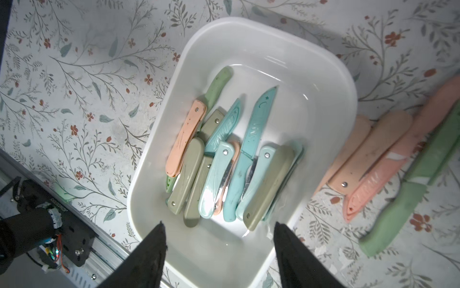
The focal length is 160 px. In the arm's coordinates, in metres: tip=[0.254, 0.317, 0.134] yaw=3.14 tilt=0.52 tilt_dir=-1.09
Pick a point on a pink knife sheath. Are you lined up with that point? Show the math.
Pink knife sheath: pixel (197, 112)
Spot straight below the gripper: (247, 183)
Offset right in the picture: about -0.061 m
Offset up in the picture: about 0.084 m
Picture right, in the arm's axes = (cos(yaw), sin(yaw)) = (cos(3.14), sin(3.14)) = (-1.000, 0.002)
Picture up, in the arm's axes = (-sin(yaw), cos(yaw)) = (-0.002, -1.000)
Move = offset right * picture right + offset up * picture up = -0.061 * (-1.000, 0.002) + 0.084 * (-0.002, -1.000) = (0.061, -0.084) m
New position = tip + move = (0.254, 0.317) + (0.061, -0.084) = (0.315, 0.233) m
Distance to move = sqrt(0.061^2 + (-0.084)^2) = 0.104 m
Lined up (within 0.02 m)? 0.104 >= 0.02, so no
